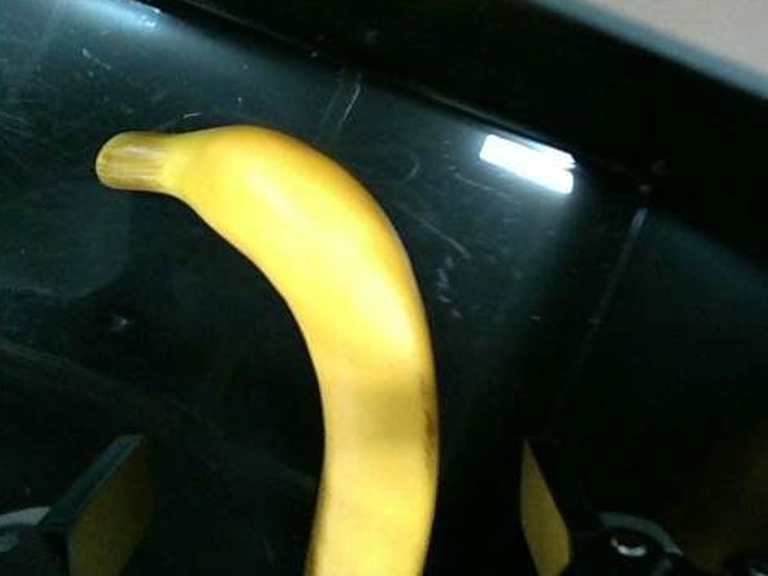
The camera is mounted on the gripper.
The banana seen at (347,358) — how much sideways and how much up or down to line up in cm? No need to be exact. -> Along its own axes, the gripper should go toward the banana seen at (347,358) by 0cm right and 3cm up.
